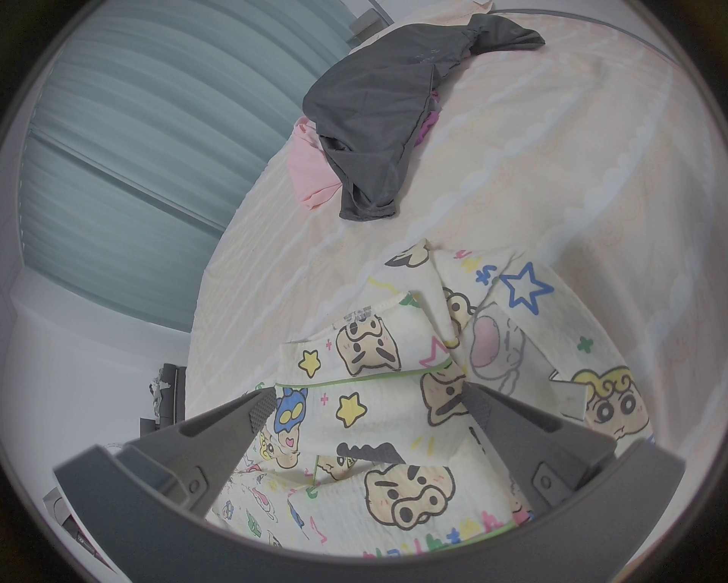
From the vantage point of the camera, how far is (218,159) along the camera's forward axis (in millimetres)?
953

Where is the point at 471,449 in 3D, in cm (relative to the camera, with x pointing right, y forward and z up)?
(5.0, 6.8, -7.2)

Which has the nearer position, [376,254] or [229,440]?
[229,440]

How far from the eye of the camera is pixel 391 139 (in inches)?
6.33

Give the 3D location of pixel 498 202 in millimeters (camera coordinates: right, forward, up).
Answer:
(94, 111, 62)

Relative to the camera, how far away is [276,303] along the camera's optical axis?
0.844 ft

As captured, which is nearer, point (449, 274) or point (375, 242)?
point (449, 274)

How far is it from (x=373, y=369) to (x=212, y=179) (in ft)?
5.25

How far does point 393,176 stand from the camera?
0.16m

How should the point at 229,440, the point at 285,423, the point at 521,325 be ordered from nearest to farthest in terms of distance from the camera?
the point at 229,440 < the point at 521,325 < the point at 285,423

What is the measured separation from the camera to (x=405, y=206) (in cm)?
16.6

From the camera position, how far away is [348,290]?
6.95 inches

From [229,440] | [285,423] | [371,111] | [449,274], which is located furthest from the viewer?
[371,111]

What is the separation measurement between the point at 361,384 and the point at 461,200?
14.6cm

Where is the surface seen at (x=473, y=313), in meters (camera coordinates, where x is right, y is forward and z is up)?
(0.062, 0.101, -0.012)

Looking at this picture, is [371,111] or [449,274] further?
[371,111]

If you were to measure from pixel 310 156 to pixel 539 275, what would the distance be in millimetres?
302

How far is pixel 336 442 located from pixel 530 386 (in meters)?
0.11

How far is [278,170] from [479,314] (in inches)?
30.18

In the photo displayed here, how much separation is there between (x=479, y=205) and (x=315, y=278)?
173 mm

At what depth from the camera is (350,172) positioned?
18.8 centimetres

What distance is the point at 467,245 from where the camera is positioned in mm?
119

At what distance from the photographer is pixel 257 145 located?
98.4cm
